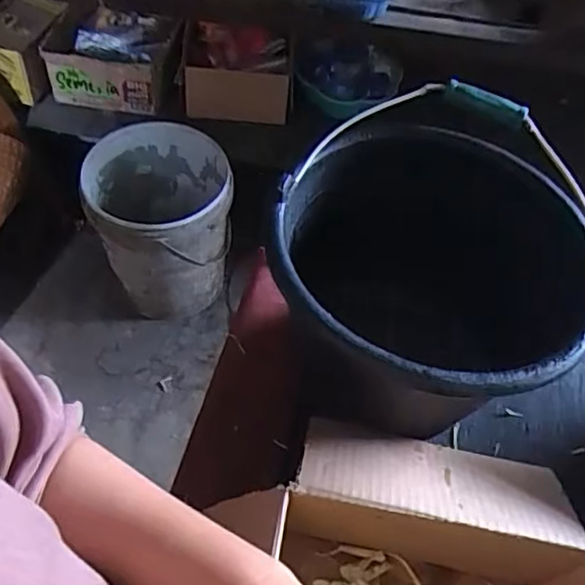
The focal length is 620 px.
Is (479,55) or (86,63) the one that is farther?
(86,63)

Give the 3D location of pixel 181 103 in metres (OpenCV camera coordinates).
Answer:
(-0.253, -0.432, 1.411)

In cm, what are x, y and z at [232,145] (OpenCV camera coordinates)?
(-14.6, -35.8, 150.4)

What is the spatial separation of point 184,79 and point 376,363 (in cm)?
110.2

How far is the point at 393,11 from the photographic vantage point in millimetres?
2002

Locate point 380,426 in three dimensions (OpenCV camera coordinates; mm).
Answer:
(82, 126, 579)

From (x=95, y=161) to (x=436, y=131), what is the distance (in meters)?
0.91

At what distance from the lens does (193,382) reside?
54.85 inches

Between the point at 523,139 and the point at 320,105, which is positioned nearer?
the point at 523,139

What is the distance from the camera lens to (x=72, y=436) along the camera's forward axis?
0.37 m

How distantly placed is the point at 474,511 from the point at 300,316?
0.672 ft

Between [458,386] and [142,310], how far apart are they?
108.9 centimetres

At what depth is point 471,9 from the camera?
6.449 feet

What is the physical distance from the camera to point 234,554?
11.86 inches

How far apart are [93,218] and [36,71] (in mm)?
426

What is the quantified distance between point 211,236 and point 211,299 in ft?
0.81

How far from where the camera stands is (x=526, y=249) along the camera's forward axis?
1.917 feet

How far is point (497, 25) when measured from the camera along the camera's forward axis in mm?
2033

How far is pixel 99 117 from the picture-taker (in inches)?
56.69

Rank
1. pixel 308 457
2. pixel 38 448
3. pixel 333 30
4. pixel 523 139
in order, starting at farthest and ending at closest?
pixel 333 30 → pixel 523 139 → pixel 308 457 → pixel 38 448

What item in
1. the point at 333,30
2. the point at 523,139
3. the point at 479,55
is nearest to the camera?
the point at 523,139

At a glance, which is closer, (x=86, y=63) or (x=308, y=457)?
(x=308, y=457)

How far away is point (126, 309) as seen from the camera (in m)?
1.44
